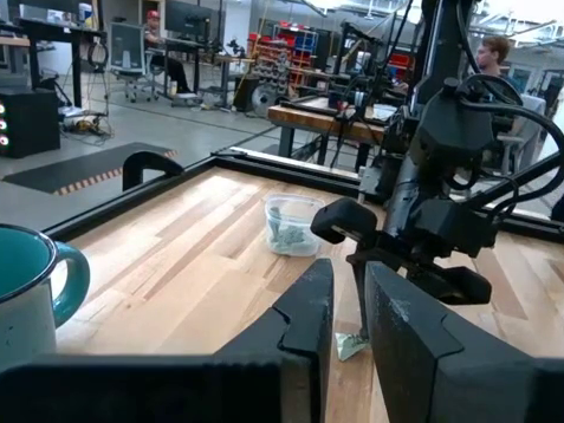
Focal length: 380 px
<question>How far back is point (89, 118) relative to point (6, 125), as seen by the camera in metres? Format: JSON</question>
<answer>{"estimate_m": 0.83}</answer>
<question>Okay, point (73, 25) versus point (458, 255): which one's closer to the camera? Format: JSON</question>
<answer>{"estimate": "point (458, 255)"}</answer>
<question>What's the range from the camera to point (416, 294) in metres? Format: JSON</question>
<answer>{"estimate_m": 0.08}</answer>
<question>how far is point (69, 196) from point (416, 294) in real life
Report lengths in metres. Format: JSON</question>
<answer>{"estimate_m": 2.85}</answer>
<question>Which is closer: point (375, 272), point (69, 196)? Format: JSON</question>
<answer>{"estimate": "point (375, 272)"}</answer>
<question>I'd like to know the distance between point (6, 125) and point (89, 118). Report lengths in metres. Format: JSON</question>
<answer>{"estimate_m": 0.89}</answer>
